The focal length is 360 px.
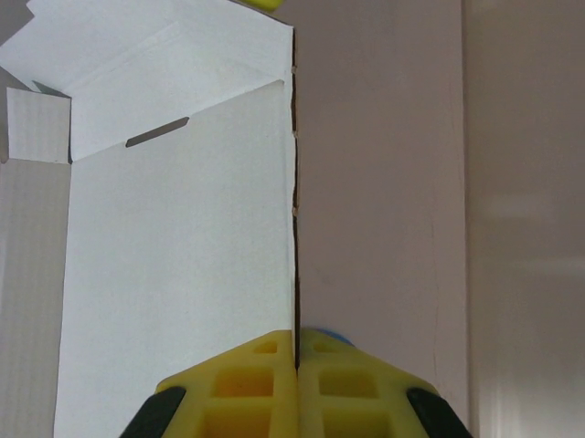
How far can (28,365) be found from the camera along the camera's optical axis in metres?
0.170

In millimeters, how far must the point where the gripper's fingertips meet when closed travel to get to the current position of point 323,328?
198

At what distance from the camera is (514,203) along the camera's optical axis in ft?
1.396

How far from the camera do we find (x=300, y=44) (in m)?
0.280

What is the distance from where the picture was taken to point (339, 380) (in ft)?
0.237

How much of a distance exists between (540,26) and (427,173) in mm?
229

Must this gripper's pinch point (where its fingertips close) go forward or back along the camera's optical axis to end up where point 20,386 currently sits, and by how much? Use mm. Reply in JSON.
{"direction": "forward", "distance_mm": 74}

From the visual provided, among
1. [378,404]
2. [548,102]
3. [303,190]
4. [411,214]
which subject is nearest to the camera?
[378,404]

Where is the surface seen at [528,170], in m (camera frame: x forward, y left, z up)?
(0.415, -0.278, 0.057)

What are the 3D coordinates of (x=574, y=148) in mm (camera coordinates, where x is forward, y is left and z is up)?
(382, -305, 76)

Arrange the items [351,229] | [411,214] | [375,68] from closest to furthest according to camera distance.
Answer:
1. [351,229]
2. [375,68]
3. [411,214]

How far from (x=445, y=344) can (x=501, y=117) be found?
0.931 ft

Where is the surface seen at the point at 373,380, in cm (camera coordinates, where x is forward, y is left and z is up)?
(6.8, -1.6, -3.1)

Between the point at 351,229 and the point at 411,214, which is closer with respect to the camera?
the point at 351,229

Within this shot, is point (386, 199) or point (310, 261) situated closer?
point (310, 261)

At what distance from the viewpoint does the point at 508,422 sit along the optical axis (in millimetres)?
419

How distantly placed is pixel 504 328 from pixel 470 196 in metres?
0.166

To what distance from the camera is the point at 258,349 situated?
79mm

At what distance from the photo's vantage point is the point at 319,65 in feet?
0.961

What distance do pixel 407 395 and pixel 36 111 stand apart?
20.2 centimetres

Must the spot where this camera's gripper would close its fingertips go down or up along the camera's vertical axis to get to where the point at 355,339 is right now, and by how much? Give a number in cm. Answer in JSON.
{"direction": "down", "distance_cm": 6.9}

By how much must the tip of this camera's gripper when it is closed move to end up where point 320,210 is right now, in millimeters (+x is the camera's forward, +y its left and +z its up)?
(192, -22, 41)

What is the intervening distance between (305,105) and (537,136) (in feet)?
0.987

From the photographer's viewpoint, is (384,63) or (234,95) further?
(384,63)

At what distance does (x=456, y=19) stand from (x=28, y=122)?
0.468 m

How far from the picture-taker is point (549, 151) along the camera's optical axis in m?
0.400

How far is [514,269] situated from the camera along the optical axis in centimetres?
42.2
